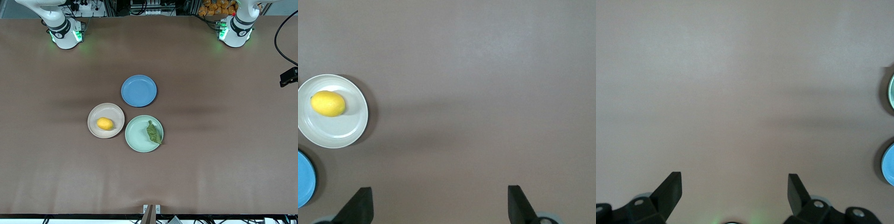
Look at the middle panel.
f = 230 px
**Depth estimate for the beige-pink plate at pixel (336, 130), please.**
Around 24.7 inches

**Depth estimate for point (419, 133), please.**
Around 24.7 inches

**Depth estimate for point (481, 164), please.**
Around 24.9 inches

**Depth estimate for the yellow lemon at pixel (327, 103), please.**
Around 22.0 inches

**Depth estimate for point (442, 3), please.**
Around 22.3 inches

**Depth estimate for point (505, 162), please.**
Around 24.7 inches

